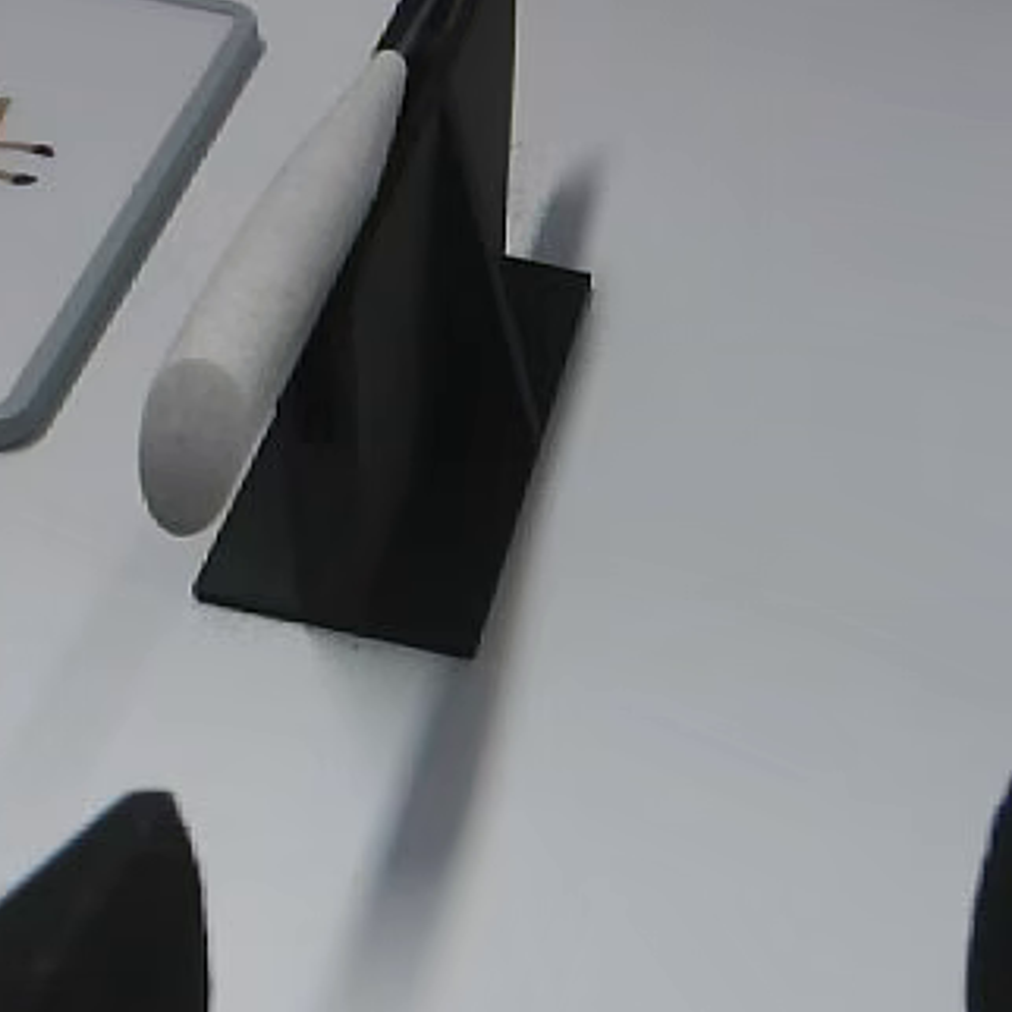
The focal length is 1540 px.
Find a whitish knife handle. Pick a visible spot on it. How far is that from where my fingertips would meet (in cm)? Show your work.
Where the fingertips would meet: pixel (600, 910), depth ≈ 12.1 cm
Whitish knife handle: pixel (243, 337), depth ≈ 27.2 cm
Ahead = object depth - fingertip depth = 27.2 - 12.1 = 15.1 cm
Right of the fingertips ≈ -6.4 cm
Down from the fingertips ≈ -6.9 cm
Distance = sqrt(ahead^2 + right^2 + down^2) = sqrt(15.1^2 + (-6.4)^2 + (-6.9)^2) = 17.8 cm
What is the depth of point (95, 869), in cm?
10.1
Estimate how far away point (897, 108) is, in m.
0.578
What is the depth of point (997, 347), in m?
0.504
